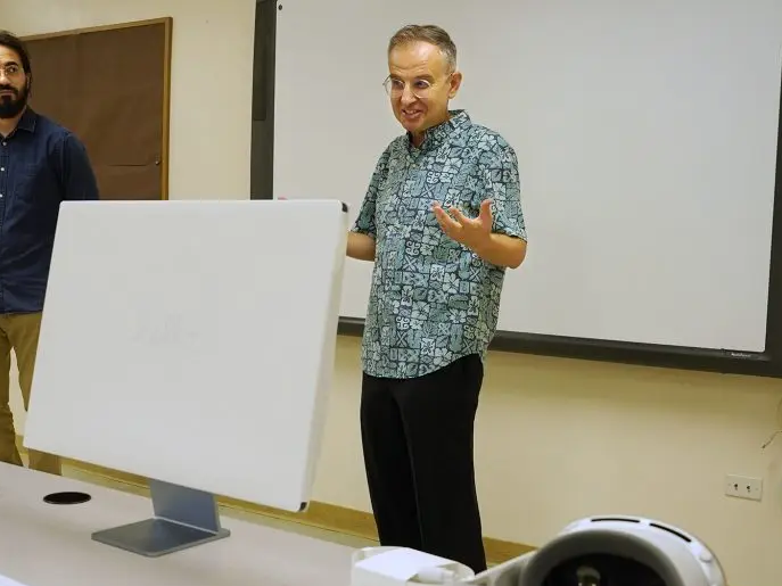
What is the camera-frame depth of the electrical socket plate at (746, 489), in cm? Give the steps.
Edges: (725, 486), (762, 489)
Physical size across the view ~ 10.3 cm
Size in pixels = sqrt((762 - 725)**2 + (489 - 486)**2) = 37 px
Focal length ~ 1000 px
Distance from the camera = focal length * physical size / size in pixels = 1000 * 10.3 / 37 = 278.4 cm
